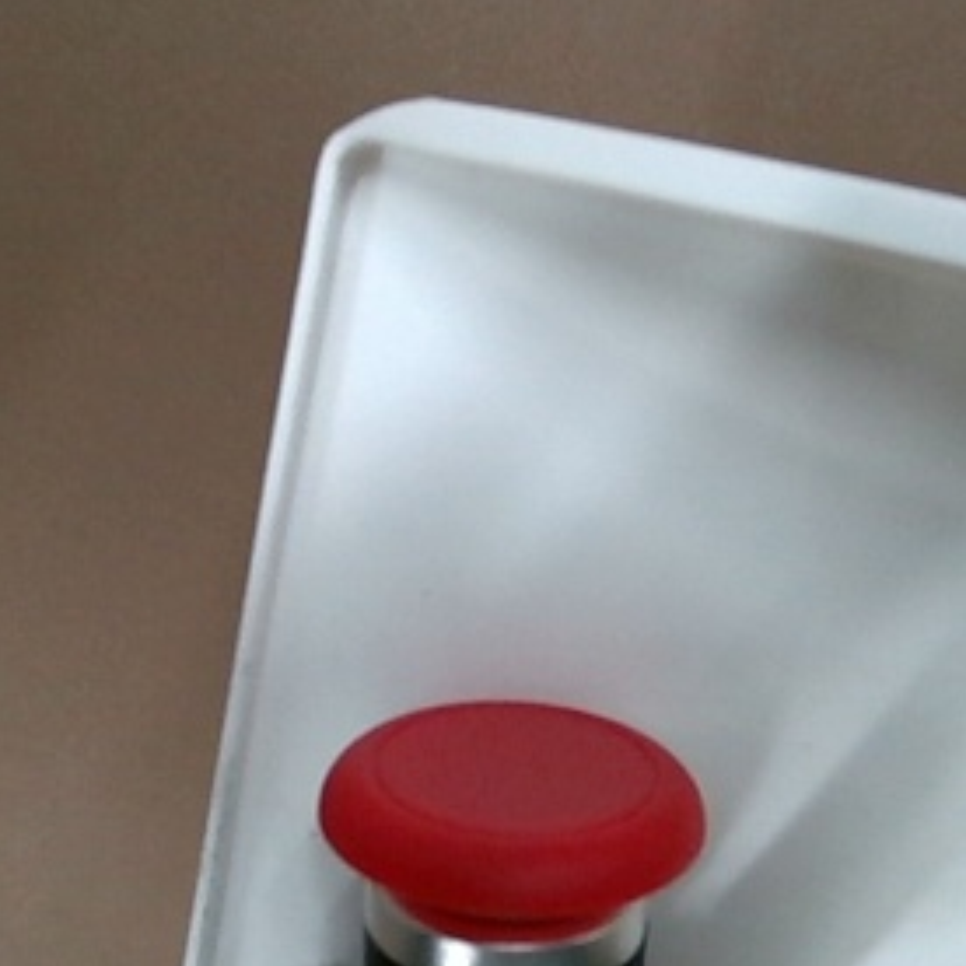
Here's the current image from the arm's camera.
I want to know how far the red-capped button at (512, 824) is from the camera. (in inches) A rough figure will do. about 5 in
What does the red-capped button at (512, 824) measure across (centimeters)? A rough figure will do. about 4 cm
